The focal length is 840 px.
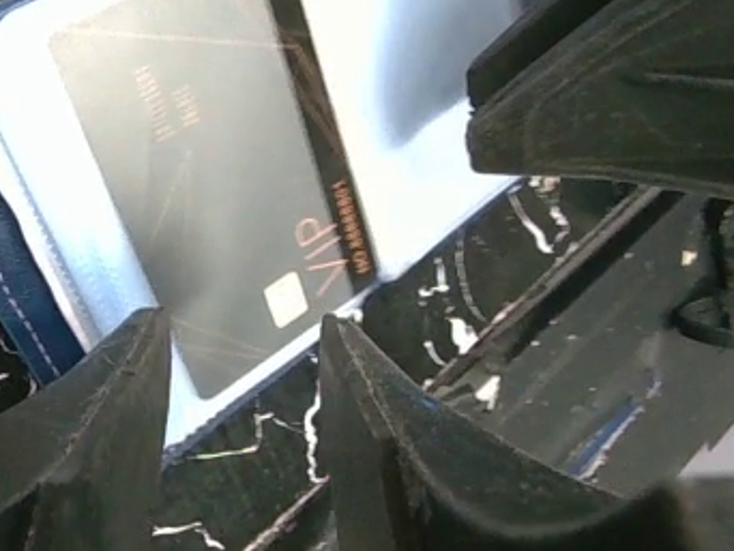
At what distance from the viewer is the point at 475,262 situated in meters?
0.250

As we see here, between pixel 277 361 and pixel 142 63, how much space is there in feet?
0.249

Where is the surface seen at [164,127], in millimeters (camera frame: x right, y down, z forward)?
(-40, -29, 161)

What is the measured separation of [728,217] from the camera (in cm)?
34.0

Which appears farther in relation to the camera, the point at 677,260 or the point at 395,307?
the point at 677,260

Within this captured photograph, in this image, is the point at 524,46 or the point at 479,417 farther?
the point at 479,417

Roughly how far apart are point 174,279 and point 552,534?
0.135 m

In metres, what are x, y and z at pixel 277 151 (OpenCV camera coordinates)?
(-0.019, -0.027, 0.181)

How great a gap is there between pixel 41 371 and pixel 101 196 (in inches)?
1.48

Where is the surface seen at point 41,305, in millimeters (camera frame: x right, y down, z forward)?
(-63, 6, 157)

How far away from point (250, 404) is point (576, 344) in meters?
0.142

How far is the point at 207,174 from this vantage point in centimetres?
17.0

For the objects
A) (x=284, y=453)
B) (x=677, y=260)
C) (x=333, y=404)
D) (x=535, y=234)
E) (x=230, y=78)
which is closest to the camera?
(x=333, y=404)

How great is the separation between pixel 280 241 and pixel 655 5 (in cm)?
8.8

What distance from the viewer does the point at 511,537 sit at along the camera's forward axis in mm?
47

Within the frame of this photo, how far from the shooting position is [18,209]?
14.8 cm

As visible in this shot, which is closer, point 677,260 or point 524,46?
point 524,46

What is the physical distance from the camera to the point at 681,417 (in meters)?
0.367

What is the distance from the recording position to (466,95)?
0.218 metres

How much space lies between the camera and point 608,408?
32.7 cm

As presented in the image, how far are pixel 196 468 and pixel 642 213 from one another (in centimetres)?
19.2

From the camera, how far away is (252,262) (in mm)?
183

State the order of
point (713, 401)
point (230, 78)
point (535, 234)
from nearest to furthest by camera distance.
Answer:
1. point (230, 78)
2. point (535, 234)
3. point (713, 401)
